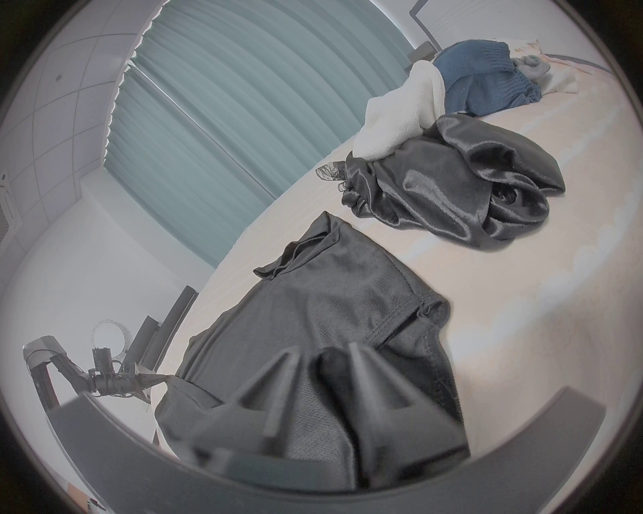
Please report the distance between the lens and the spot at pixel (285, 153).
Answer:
134.3 cm.
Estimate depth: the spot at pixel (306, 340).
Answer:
13.5 cm.
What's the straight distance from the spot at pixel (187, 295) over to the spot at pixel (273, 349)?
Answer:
252.4 cm.
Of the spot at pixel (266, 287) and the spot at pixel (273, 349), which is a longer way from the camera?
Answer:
The spot at pixel (266, 287).
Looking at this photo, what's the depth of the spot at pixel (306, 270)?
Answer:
20.4 cm.
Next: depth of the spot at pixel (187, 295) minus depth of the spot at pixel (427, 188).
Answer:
182.3 cm.
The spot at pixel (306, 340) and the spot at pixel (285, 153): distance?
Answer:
157.0 cm.
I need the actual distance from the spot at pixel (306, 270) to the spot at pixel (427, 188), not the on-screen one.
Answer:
14.9 cm.
